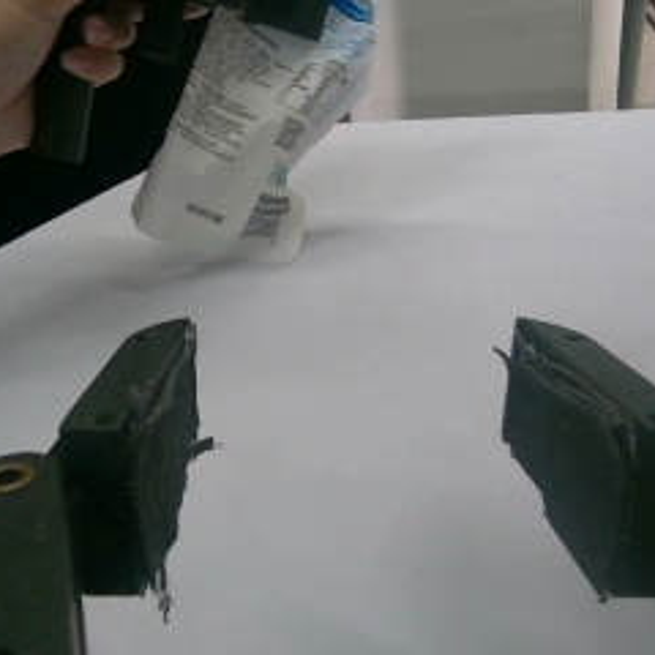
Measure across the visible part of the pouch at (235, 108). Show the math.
Actual size ≈ 7.0 cm
Endpoints: (184, 88), (316, 141)
Size in the image = sqrt((316 - 184)^2 + (141 - 88)^2) = 142 px
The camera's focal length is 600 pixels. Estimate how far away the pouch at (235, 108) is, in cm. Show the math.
Distance = focal length * actual size / size in the image = 600 * 7.0 / 142 = 29.6 cm
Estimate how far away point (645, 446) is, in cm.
6.7
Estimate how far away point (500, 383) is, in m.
0.21
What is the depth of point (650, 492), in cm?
6.8
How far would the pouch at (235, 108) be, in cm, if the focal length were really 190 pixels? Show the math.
Distance = focal length * actual size / size in the image = 190 * 7.0 / 142 = 9.4 cm
